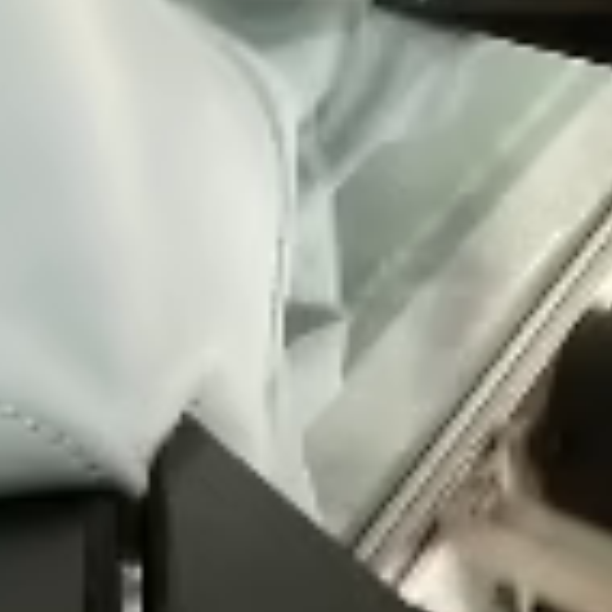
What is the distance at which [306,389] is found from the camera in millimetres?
482

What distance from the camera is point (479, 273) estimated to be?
58.9 cm

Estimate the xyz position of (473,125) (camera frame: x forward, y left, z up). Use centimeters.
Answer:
(57.0, -6.1, 6.6)

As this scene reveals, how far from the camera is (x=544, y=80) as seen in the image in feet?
2.04

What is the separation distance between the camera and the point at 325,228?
48.3 centimetres

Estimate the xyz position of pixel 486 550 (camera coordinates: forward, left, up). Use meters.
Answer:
(0.571, -0.064, -0.088)

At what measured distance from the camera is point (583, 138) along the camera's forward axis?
2.162 ft

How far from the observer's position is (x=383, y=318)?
0.53 metres

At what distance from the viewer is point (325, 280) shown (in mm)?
487

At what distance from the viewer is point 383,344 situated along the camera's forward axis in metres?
0.53

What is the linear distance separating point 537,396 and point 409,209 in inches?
4.63

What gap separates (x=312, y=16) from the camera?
0.46 metres

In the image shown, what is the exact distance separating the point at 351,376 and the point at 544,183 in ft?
0.53

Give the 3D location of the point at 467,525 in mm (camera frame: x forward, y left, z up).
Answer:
(568, -57, -78)

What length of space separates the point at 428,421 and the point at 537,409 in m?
0.07

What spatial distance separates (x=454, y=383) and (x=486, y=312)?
0.119 ft

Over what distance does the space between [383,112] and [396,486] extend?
0.13 meters

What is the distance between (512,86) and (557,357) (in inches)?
4.33
